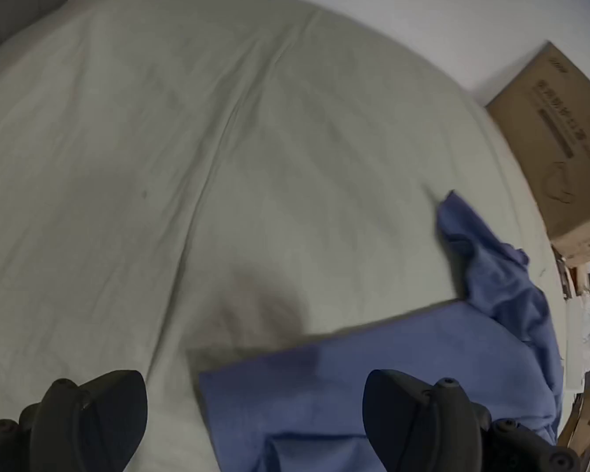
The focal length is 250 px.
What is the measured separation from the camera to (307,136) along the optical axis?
0.629ft

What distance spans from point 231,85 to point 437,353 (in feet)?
0.924

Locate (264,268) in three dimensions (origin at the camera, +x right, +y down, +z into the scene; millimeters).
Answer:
(-17, 18, 136)

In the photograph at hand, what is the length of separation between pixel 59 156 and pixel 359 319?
228 mm

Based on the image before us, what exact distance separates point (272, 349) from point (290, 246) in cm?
6.0

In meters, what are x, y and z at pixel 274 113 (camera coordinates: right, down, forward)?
(-0.014, -0.100, 0.190)

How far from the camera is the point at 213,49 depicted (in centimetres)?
20.8

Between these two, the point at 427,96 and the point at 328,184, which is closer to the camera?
the point at 328,184

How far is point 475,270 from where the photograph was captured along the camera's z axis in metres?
0.200

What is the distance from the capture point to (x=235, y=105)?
18.0 centimetres

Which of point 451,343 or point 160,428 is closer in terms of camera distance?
point 160,428

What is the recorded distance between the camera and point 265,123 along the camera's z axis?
0.596 ft

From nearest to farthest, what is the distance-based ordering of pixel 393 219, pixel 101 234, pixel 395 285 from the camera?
pixel 101 234, pixel 395 285, pixel 393 219

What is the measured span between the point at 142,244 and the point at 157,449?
109 mm

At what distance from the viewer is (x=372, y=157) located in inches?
8.35

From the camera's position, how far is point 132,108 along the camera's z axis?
0.147m

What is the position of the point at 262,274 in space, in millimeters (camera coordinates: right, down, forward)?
(-17, 21, 134)

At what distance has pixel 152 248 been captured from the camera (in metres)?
0.117

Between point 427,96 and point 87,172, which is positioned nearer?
point 87,172

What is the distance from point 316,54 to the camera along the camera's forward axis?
0.272 m

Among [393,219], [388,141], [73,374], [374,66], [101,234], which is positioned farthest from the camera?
[374,66]

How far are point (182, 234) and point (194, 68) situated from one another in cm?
17.0

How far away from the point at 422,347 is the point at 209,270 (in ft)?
0.540
